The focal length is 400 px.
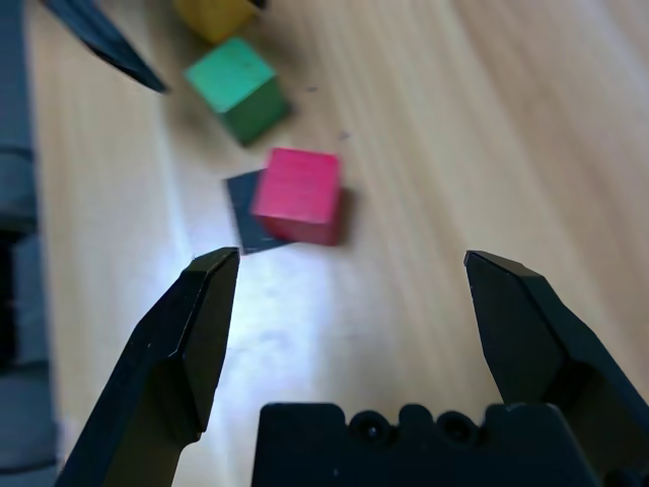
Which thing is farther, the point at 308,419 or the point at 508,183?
the point at 508,183

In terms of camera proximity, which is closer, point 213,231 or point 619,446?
point 619,446

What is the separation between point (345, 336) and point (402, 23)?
0.22 m

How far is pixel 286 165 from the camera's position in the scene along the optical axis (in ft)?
0.72

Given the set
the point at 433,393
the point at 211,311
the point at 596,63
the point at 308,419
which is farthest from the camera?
the point at 596,63

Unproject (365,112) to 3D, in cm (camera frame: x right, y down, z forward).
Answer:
(3.1, -8.6, 26.2)

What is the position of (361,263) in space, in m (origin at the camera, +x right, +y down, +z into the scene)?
(0.025, 0.012, 0.234)

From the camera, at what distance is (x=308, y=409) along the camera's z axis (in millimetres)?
63

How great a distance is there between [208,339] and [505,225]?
19.2 centimetres

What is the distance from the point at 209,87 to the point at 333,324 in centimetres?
15.9

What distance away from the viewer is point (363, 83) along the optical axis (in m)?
0.27

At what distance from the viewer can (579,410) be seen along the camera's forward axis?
8.0cm

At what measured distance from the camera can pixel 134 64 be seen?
0.20 m

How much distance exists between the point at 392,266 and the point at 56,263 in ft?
0.70

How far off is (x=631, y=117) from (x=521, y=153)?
7.2 centimetres

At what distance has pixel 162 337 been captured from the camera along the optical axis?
0.08m

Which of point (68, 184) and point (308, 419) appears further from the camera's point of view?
point (68, 184)

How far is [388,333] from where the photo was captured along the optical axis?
0.22m

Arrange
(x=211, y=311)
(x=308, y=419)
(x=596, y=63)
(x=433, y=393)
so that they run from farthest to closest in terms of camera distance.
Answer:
(x=596, y=63)
(x=433, y=393)
(x=211, y=311)
(x=308, y=419)

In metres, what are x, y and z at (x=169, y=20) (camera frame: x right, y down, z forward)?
(-0.116, -0.173, 0.310)

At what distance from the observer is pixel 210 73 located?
242 mm

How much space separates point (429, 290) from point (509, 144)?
4.18 inches

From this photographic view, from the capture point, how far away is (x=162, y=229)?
0.825 ft
